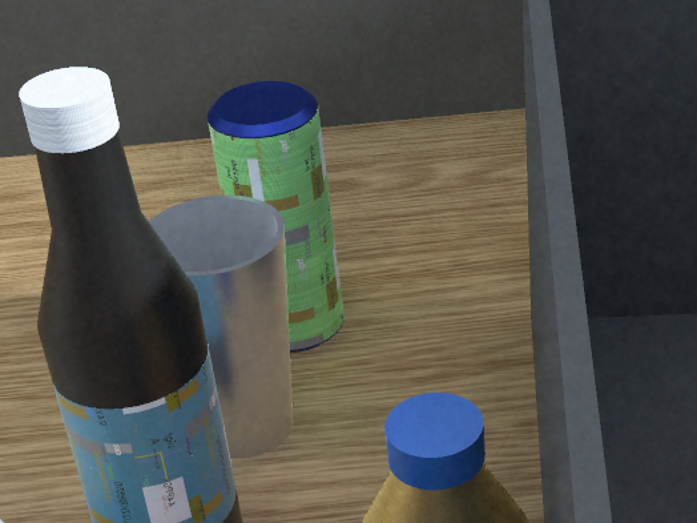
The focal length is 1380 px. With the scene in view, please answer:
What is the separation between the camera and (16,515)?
2.090ft

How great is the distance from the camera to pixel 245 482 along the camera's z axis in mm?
640

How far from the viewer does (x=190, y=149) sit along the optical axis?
91.1 centimetres

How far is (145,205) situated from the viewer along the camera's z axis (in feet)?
2.811

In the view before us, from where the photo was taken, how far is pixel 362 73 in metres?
0.899

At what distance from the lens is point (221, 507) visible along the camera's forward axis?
1.834 feet

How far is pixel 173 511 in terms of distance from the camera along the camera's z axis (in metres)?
0.542

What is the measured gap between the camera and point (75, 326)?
1.630 ft
